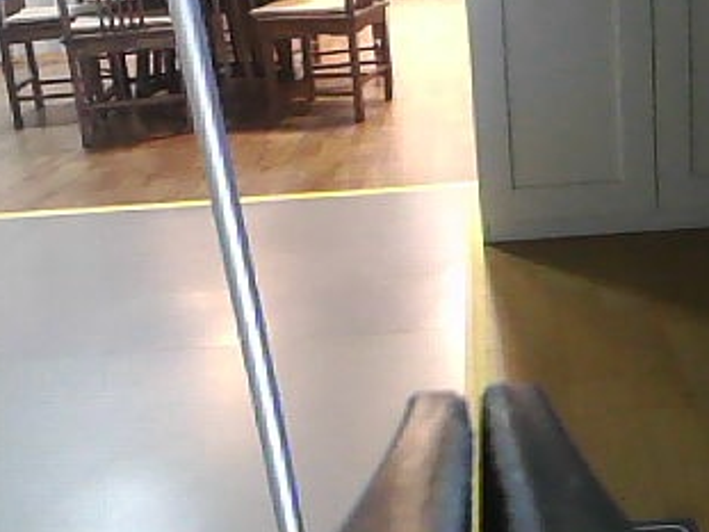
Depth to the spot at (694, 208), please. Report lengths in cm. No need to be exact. Roughly 298 centimetres from the viewpoint.
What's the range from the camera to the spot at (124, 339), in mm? The spot at (124, 339) sits about 2744 millimetres away.
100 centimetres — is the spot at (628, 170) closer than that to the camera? No
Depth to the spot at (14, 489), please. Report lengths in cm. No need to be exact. I'd say 217 centimetres.
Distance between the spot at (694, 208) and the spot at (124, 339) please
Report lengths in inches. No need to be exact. Looks like 59 inches.
